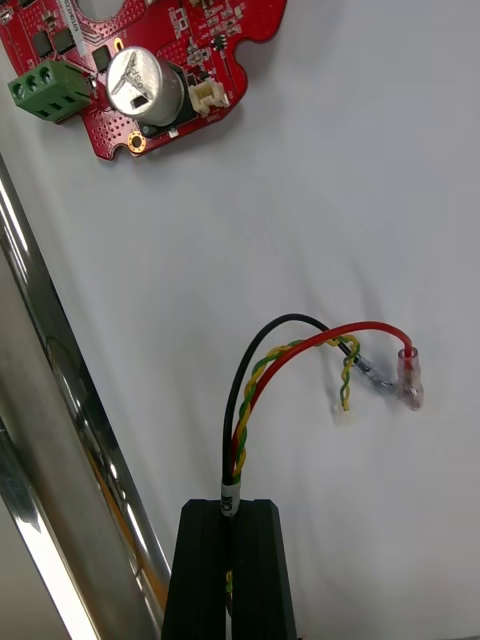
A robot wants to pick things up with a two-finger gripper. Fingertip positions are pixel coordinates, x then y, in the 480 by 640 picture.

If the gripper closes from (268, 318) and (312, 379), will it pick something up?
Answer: Yes

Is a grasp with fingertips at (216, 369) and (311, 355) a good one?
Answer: No

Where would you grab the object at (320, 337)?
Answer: [[256, 307], [311, 386]]

